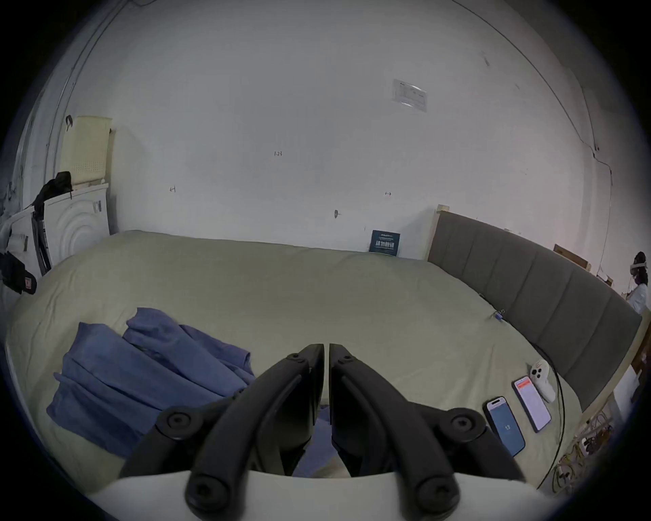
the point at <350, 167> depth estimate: 0.920 m.
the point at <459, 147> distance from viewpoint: 0.892 m.
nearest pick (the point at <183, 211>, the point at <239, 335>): The point at <239, 335>.
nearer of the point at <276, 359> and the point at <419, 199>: The point at <276, 359>.
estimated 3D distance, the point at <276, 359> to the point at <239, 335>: 0.101 m.
